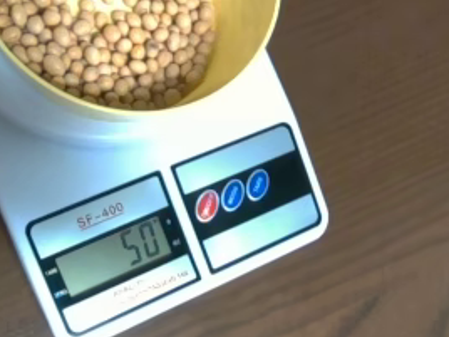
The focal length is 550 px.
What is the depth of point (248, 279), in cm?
28.2
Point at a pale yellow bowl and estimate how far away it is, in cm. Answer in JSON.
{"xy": [250, 20], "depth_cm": 22.1}
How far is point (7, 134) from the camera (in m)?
0.24
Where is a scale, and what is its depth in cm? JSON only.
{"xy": [153, 205], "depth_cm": 25.3}
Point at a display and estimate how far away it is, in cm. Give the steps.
Location: (128, 248)
Endpoints: (63, 277), (165, 234)
Size in the image = sqrt((165 - 63)^2 + (277 - 234)^2) = 111 px
Actual size ≈ 5.1 cm
Depth = focal length * actual size / size in the image = 550 * 5.1 / 111 = 25.3 cm
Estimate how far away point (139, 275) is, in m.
0.25
